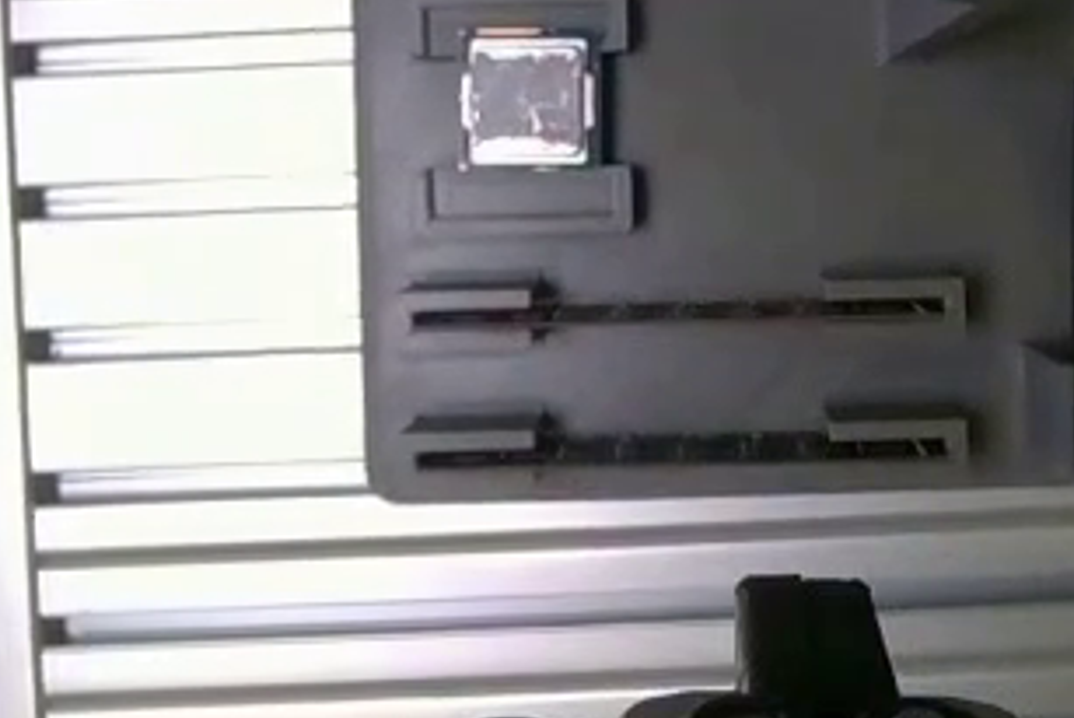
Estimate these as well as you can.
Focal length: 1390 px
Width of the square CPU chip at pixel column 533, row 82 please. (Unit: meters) approximately 0.033 meters
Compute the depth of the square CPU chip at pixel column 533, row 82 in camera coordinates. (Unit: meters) approximately 0.358 meters
